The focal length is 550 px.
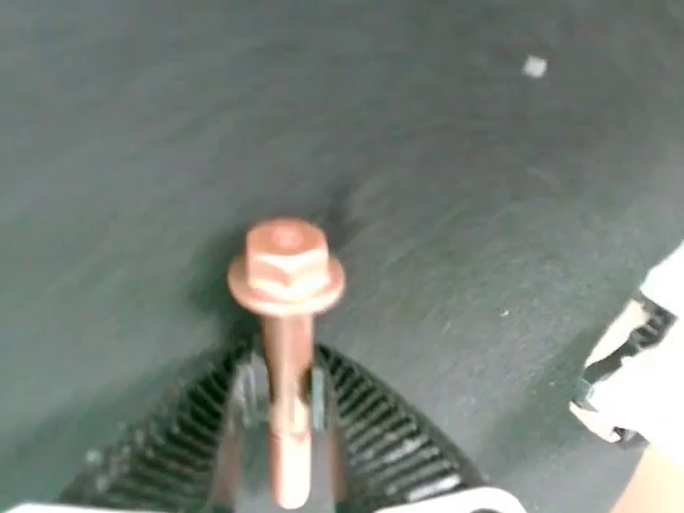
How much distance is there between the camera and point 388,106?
11.6 cm

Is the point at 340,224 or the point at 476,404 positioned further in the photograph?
the point at 476,404

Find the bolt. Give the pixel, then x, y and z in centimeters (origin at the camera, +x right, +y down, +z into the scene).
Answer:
(282, 296), at (-1.1, 0.7, 10.1)

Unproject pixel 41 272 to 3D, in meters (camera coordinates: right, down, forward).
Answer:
(-0.057, 0.003, 0.104)

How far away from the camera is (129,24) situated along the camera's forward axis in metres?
0.088

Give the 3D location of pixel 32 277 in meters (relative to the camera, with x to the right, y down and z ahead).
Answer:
(-0.058, 0.004, 0.104)

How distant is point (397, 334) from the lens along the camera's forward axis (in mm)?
157

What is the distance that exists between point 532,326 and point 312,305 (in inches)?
4.32

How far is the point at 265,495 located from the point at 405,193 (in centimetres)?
10.2

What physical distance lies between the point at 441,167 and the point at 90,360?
90 mm

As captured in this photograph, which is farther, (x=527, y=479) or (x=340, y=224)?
(x=527, y=479)

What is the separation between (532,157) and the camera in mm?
143

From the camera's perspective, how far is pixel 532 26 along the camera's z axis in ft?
0.399

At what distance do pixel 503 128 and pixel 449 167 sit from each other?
1.6 centimetres

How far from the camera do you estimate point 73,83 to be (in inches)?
3.52

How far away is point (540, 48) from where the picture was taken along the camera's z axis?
0.125 metres

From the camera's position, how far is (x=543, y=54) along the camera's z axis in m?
0.127
